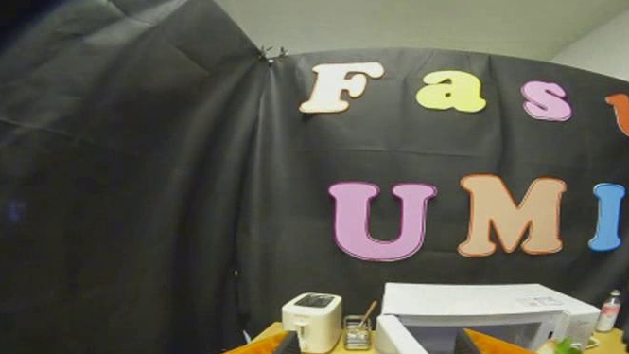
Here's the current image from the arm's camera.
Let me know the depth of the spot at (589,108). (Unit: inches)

26 inches

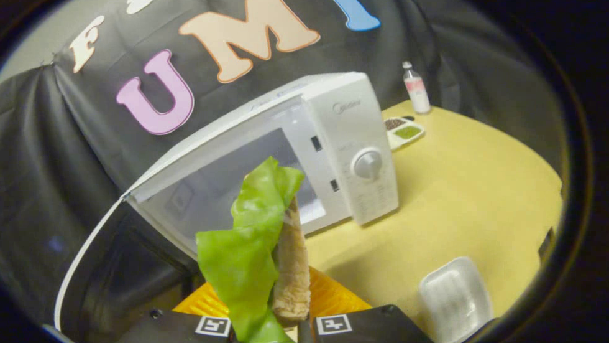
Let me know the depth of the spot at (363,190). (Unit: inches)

11 inches

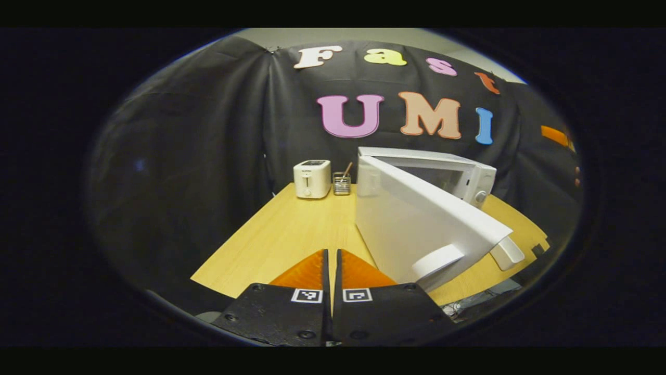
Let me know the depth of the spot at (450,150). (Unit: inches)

27 inches

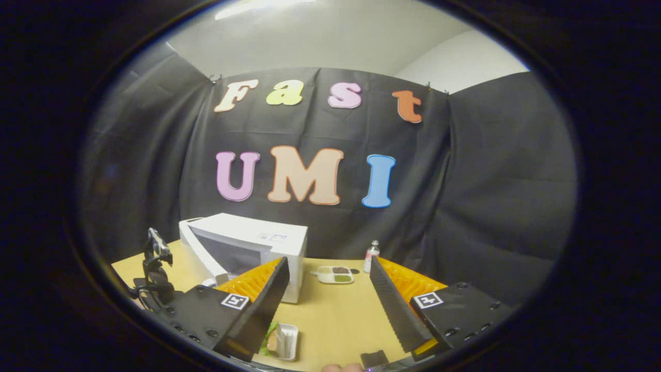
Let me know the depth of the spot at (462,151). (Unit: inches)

28 inches

